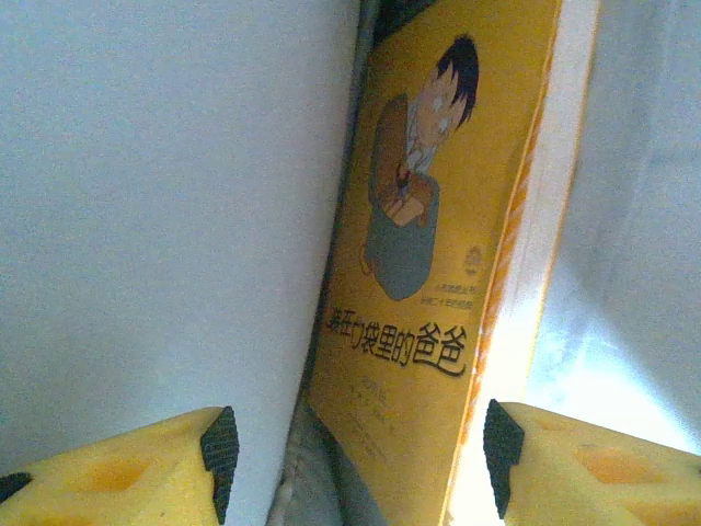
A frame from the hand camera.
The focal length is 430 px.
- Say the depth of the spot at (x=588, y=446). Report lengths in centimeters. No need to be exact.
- ~7 centimeters.
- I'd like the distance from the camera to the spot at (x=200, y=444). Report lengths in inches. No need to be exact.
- ~3 inches.
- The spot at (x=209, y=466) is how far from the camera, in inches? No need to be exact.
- ~3 inches.
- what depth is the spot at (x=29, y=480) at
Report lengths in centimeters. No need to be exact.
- ~6 centimeters.
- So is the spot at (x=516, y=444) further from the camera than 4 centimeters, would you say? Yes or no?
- Yes.
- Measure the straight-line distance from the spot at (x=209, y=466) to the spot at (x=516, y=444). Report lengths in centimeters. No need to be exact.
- ~6 centimeters.
